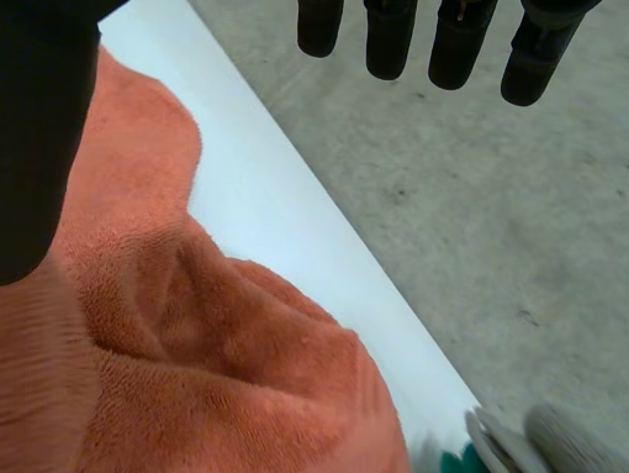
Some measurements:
Give me the difference in range between point (433,315) and point (607,56), the first being farther.
Taking point (607,56) as the reference, point (433,315) is farther away by 3.8 inches.
Estimate the camera's range to point (348,214).
The camera sees point (348,214) at a depth of 25.4 inches.
I need the actual distance from point (424,198) to point (348,214), not the on-screen one.
As the crow flies, point (424,198) to point (348,214) is 4.0 inches.
